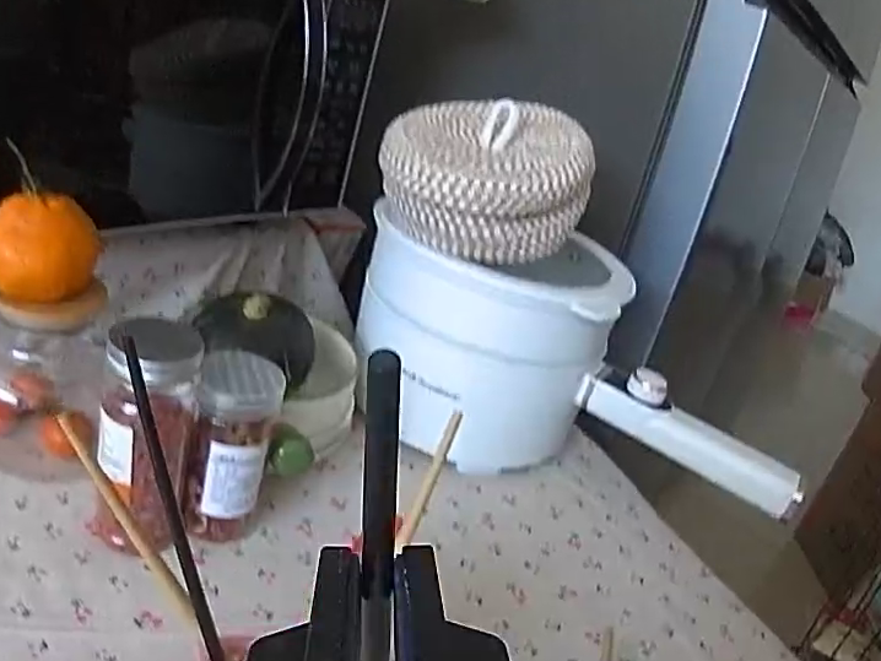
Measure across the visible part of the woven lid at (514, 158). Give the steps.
Actual size ~ 16.3 cm
Edge pixels: (381, 150), (594, 163)
Size in pixels = sqrt((594 - 381)**2 + (163 - 150)**2) = 213 px
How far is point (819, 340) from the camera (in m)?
2.612
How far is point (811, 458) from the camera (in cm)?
164.3
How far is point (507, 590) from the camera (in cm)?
53.4
